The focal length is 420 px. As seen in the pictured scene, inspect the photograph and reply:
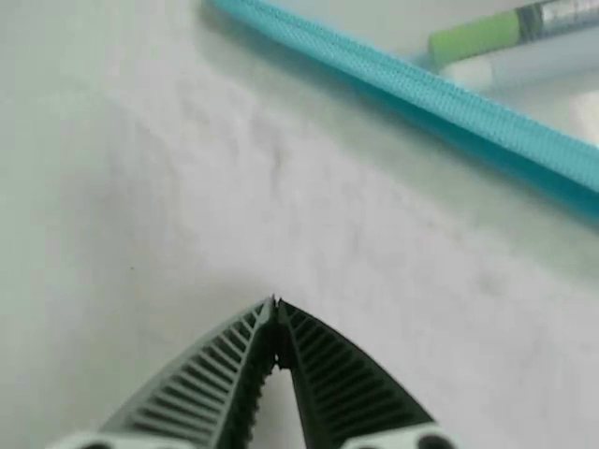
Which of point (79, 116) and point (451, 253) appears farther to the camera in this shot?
point (79, 116)

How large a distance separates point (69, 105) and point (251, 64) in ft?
0.296

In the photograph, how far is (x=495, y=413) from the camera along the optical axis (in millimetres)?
130

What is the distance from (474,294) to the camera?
14.2 centimetres

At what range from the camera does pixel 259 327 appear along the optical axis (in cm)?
11.2

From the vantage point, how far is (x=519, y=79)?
0.495 ft

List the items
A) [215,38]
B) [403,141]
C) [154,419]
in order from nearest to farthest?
[154,419], [403,141], [215,38]

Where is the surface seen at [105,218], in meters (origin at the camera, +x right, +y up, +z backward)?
(-0.082, 0.002, -0.180)

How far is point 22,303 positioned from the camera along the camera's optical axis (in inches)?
6.98

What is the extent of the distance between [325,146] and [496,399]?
4.12 inches

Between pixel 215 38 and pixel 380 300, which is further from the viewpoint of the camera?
pixel 215 38

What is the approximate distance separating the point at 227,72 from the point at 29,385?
0.500ft

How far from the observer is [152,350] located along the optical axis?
0.166m

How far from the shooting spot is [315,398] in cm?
9.0

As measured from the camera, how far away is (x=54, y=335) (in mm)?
176

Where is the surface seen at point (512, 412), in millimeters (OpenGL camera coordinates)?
(65, -57, -129)

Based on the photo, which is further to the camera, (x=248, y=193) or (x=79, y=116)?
(x=79, y=116)

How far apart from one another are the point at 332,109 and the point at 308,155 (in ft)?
0.068

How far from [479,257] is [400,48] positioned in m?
0.087

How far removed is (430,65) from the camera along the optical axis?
16.3cm

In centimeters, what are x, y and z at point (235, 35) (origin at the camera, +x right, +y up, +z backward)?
(-2.8, 8.3, -18.6)

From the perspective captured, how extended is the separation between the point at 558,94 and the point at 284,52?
105 mm

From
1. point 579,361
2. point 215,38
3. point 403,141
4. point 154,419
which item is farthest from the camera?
point 215,38
